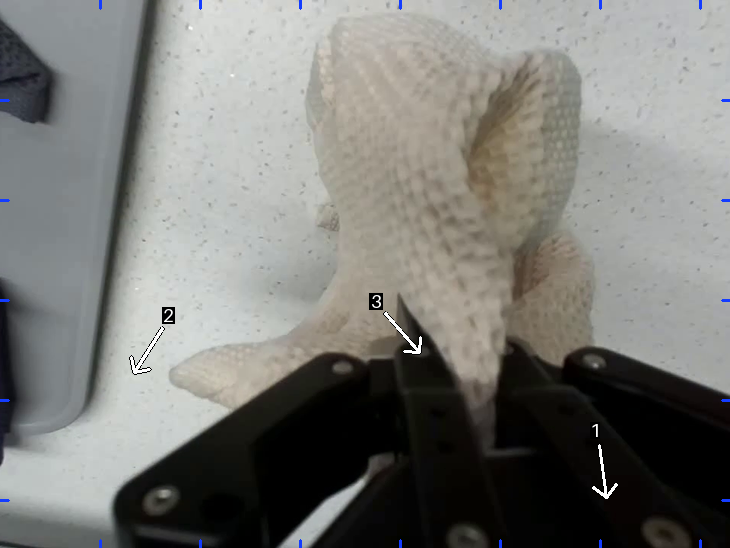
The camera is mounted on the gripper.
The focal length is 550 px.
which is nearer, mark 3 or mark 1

Mark 1

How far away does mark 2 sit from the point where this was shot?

41.0 centimetres

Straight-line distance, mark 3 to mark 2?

34.5 centimetres

